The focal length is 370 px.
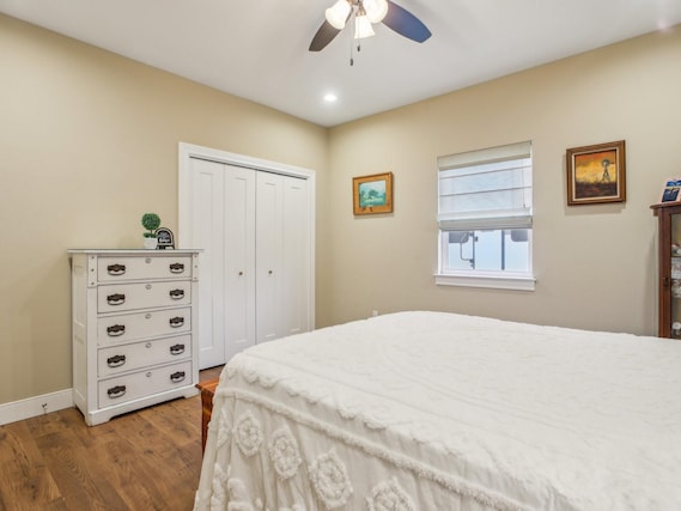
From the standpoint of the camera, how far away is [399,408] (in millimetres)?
955

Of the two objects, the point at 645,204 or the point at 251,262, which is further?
the point at 251,262

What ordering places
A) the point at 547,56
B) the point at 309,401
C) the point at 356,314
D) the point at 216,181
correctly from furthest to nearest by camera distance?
the point at 356,314
the point at 216,181
the point at 547,56
the point at 309,401

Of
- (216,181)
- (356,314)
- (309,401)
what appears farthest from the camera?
(356,314)

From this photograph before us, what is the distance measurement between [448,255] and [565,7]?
6.75 ft

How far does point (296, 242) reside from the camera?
4.17 metres

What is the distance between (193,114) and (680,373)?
142 inches

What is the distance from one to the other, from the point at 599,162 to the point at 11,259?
4.14m

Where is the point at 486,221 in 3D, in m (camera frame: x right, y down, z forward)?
(1.31, -0.30, 3.28)

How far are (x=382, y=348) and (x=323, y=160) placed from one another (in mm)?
3316

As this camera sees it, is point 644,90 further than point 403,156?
No

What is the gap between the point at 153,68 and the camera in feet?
9.93

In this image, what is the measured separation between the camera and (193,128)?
3.27 metres

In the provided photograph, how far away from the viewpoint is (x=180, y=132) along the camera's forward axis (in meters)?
3.19

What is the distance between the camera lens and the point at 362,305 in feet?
13.6

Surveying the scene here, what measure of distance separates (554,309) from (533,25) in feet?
6.77

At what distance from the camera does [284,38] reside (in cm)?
259

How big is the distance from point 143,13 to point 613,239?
356 centimetres

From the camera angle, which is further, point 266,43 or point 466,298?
point 466,298

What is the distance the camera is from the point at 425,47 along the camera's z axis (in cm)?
271

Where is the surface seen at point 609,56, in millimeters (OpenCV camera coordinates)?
(1973, -1455, 2661)

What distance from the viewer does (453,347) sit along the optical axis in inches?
60.4

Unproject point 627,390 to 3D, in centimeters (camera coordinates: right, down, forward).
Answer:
(84, 40, 107)
